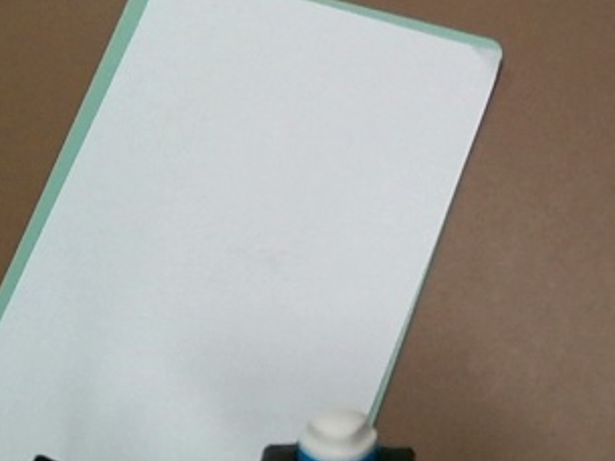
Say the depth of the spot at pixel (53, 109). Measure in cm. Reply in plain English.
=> The spot at pixel (53, 109) appears at a camera distance of 47.0 cm.
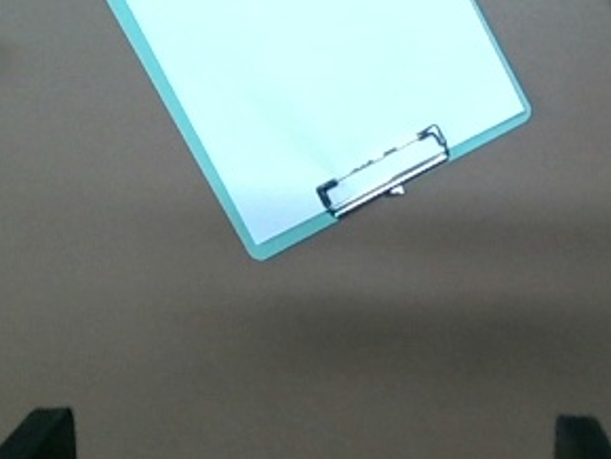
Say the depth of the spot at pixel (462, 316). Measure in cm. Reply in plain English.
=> The spot at pixel (462, 316) appears at a camera distance of 58.2 cm.
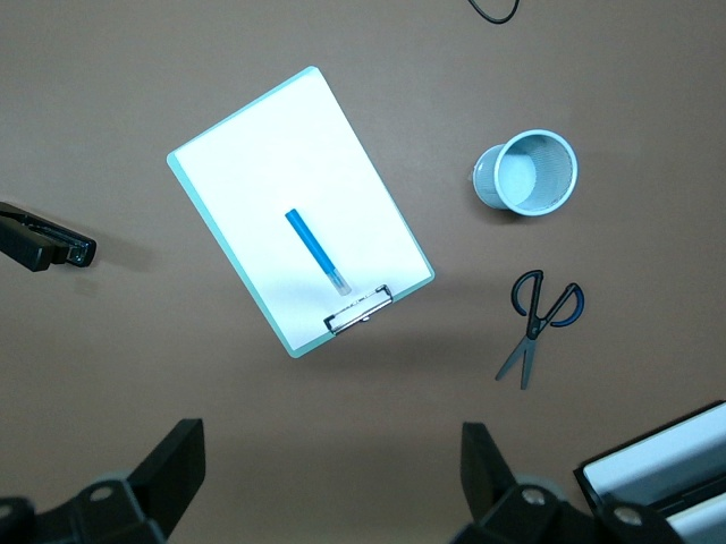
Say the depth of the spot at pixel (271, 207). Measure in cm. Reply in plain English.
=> The spot at pixel (271, 207) appears at a camera distance of 56.3 cm.
